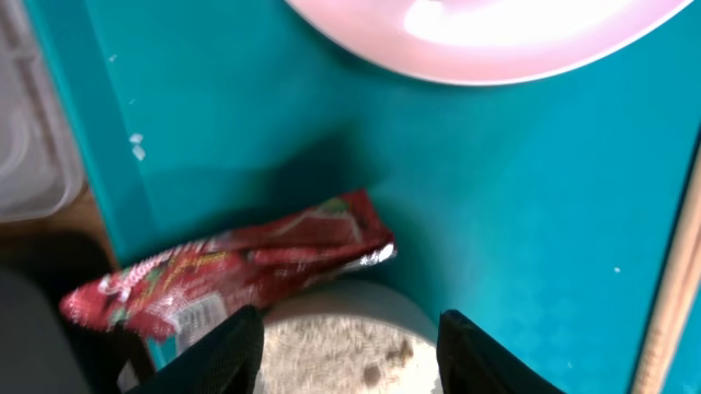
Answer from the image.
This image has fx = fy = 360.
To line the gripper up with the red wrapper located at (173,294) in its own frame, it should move 7 cm left and 3 cm down.
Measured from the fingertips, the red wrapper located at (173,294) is 9 cm away.
